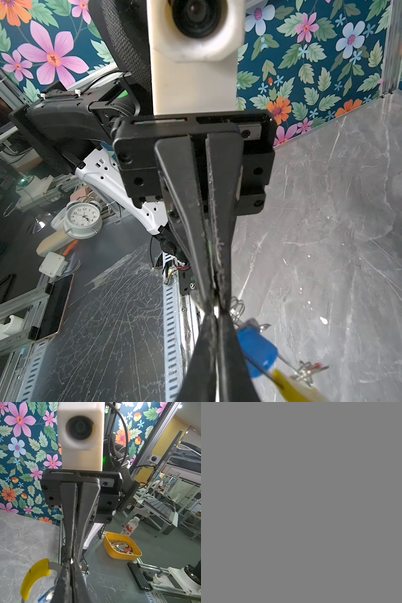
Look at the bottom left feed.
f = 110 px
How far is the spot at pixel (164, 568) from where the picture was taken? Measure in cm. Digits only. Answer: 91.3
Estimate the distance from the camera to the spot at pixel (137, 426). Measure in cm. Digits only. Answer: 65.1
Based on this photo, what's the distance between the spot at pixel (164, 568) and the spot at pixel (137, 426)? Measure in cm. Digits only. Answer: 86.1
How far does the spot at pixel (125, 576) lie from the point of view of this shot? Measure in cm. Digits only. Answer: 67.9
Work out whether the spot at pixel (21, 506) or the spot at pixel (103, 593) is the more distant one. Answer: spot at pixel (21, 506)
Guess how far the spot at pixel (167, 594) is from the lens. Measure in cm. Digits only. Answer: 75.0
